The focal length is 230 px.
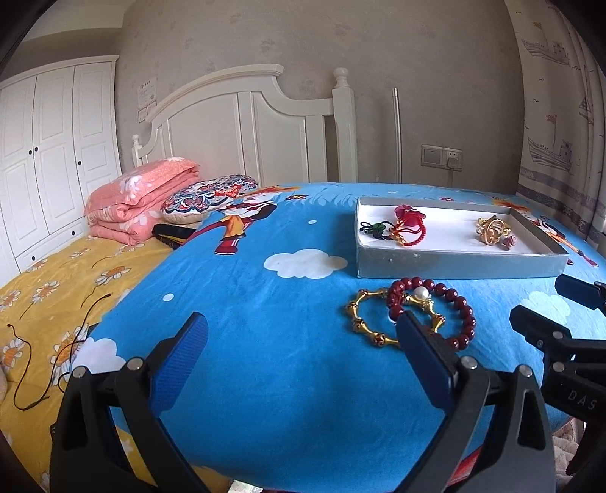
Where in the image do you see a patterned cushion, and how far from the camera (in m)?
[210, 197], 0.685 m

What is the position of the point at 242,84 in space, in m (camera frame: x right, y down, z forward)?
(-0.273, -0.759, 0.853)

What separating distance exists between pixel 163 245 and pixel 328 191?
0.66 meters

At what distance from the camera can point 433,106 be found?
67.6cm

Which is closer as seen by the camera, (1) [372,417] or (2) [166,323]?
(1) [372,417]

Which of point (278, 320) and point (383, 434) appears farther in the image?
point (278, 320)

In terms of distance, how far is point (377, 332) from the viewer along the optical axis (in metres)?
0.15

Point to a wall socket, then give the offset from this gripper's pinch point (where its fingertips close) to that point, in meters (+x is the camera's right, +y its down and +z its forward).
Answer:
(441,156), offset (0.549, -0.402, 0.624)

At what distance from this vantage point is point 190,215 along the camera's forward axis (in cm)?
67.1

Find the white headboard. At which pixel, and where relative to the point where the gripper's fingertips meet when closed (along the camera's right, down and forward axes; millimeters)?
[242,125], offset (-277, -613, 827)

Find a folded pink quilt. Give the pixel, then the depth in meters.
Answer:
[140, 201], 0.817 meters

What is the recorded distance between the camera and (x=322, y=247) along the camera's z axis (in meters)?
0.28

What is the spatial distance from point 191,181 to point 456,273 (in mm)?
1223

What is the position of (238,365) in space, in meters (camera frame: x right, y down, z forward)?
(-0.043, 0.078, 0.141)

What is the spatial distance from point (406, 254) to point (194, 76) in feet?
4.75

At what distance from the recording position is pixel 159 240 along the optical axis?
0.82 metres

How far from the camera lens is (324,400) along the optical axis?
11.5 centimetres

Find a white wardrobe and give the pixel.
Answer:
[49,152]

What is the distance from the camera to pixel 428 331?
87 mm

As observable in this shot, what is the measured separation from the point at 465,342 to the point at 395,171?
0.87m

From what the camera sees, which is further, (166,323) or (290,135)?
(290,135)

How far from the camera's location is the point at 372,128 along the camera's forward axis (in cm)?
81.2
